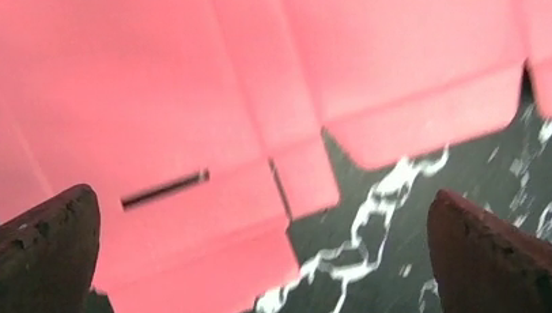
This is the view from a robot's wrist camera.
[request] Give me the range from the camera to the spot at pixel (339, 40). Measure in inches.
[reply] Roughly 8.3 in.
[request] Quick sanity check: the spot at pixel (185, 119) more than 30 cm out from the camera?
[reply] no
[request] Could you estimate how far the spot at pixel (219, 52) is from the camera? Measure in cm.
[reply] I'd estimate 20.6 cm.
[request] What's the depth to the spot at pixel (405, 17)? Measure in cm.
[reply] I'd say 21.0 cm.
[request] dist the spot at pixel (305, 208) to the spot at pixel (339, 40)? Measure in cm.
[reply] Looks like 6.8 cm.
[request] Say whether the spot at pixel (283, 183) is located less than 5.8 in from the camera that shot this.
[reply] no
